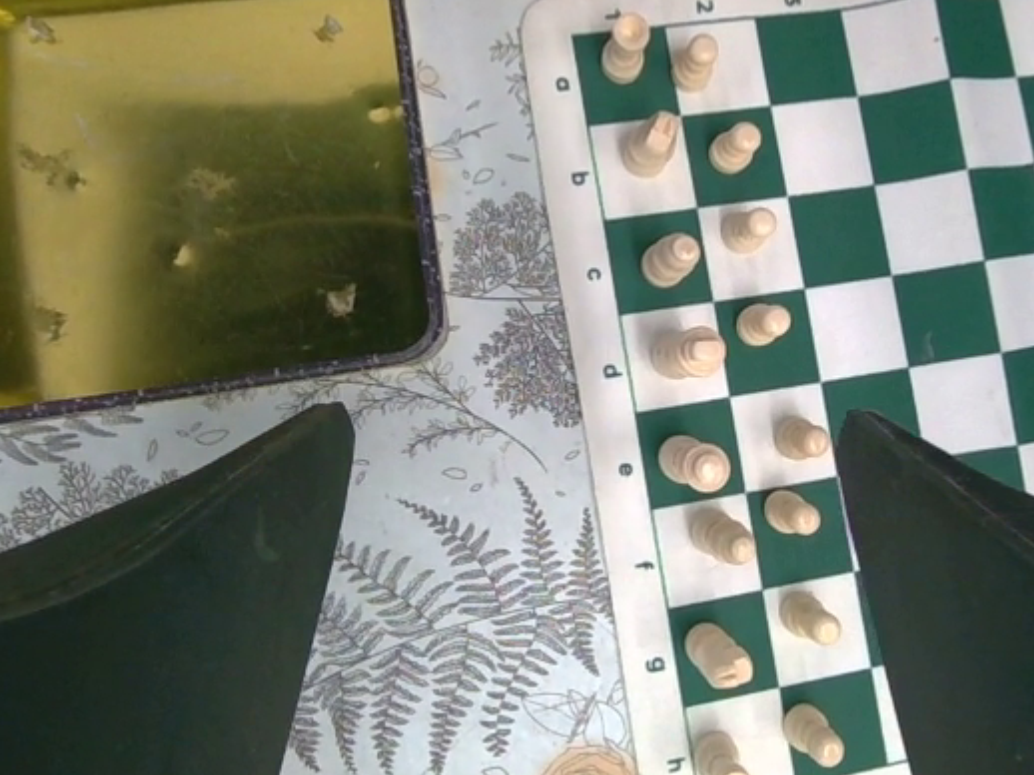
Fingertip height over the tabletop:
17.6 centimetres.
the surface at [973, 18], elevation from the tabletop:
0.0 centimetres.
